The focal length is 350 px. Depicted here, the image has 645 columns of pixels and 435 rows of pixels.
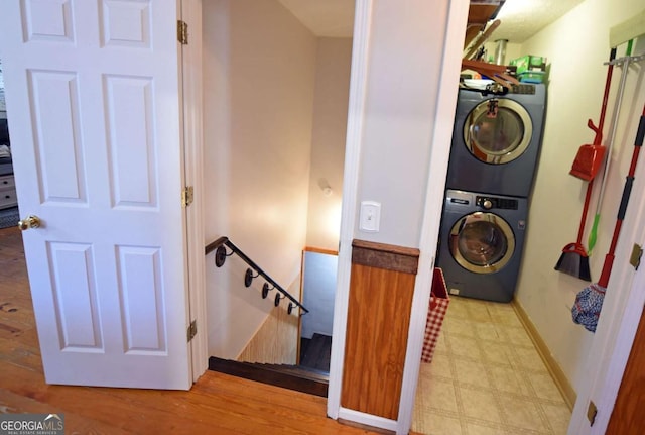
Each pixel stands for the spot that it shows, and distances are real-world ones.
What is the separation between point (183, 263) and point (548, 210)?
2.38 meters

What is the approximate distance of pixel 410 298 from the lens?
1.50 m

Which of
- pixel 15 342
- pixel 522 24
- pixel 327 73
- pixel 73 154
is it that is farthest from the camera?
pixel 327 73

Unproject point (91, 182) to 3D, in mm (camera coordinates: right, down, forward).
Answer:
(-1036, -158, 1557)

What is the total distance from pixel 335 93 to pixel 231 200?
229cm

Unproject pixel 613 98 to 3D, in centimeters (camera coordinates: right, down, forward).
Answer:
(147, -60, 176)

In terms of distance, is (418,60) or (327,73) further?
(327,73)

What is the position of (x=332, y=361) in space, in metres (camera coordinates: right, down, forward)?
(0.05, 0.68, 1.65)

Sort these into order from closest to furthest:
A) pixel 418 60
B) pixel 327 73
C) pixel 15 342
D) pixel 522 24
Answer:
1. pixel 418 60
2. pixel 15 342
3. pixel 522 24
4. pixel 327 73

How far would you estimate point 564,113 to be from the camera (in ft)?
7.53

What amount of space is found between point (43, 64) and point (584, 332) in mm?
2814

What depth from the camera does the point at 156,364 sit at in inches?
70.6

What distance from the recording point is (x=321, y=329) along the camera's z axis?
525 centimetres

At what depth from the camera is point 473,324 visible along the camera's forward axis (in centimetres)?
258

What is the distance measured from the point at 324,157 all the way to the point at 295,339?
90.3 inches

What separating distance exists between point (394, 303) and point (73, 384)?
169cm

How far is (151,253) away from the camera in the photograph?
5.41 feet

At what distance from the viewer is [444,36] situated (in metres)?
1.25

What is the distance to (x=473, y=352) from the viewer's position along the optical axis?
2252mm

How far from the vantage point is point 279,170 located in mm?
3225

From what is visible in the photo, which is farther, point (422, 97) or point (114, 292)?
point (114, 292)

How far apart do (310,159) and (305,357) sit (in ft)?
8.84

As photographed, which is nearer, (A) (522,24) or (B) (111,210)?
(B) (111,210)
